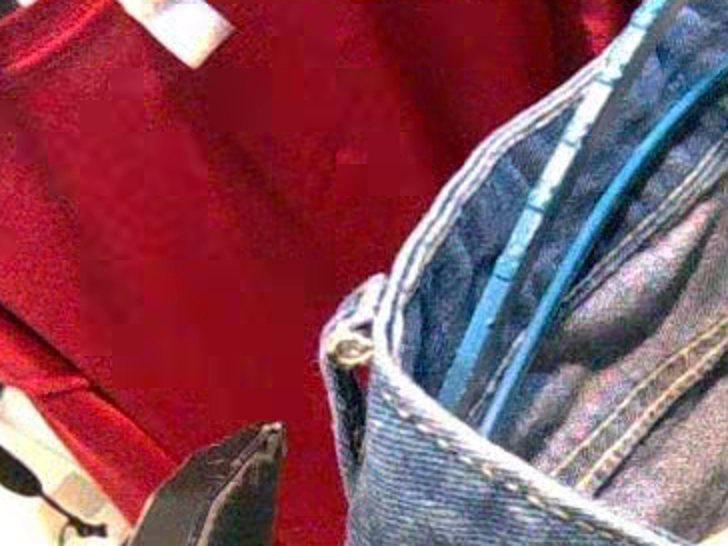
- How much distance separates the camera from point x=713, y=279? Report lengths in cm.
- Depth: 17.0 centimeters.
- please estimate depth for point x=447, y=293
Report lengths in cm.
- Depth: 13.8 centimeters.
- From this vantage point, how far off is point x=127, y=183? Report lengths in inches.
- The depth is 16.0 inches.
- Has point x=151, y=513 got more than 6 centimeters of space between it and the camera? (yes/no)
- yes
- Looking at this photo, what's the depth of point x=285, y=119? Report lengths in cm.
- Estimated at 42.3 centimeters.
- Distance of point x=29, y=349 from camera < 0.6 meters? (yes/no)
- yes
